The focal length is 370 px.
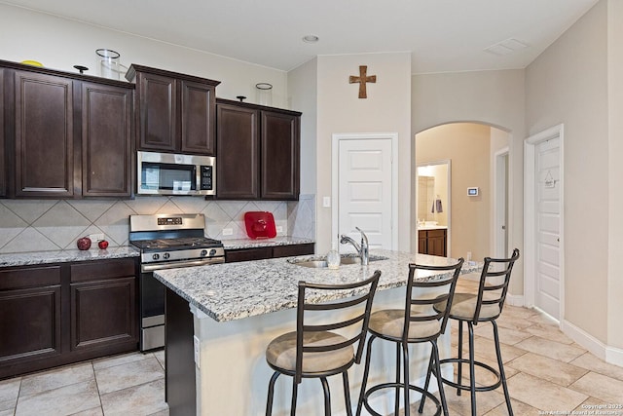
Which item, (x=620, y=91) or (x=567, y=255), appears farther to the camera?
(x=567, y=255)

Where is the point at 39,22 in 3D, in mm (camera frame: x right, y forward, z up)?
(-2497, 3400, 1697)

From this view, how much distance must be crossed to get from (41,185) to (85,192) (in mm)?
319

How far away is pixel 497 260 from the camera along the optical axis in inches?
85.0

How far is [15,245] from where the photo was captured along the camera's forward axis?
10.7 ft

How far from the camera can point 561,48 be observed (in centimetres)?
394

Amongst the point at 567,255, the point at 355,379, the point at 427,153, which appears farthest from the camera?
the point at 427,153

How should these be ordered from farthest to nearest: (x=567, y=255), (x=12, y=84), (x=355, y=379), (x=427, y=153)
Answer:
(x=427, y=153)
(x=567, y=255)
(x=12, y=84)
(x=355, y=379)

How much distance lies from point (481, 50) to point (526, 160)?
152cm

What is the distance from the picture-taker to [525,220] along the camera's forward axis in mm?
4746

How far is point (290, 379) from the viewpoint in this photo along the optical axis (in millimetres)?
1969

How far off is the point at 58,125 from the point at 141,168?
730 mm

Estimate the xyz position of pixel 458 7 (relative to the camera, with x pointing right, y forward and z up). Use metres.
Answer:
(1.33, 3.34, 1.81)

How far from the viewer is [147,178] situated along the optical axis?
358cm

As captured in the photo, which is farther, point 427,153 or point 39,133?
point 427,153

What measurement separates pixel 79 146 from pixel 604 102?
4.61 m

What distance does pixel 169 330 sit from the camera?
7.12 ft

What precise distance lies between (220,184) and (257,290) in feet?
8.39

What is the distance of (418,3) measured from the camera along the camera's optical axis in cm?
328

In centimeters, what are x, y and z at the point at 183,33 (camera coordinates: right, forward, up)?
(-134, 387, 182)

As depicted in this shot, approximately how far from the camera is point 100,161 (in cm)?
336

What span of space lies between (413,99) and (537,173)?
1.83 m
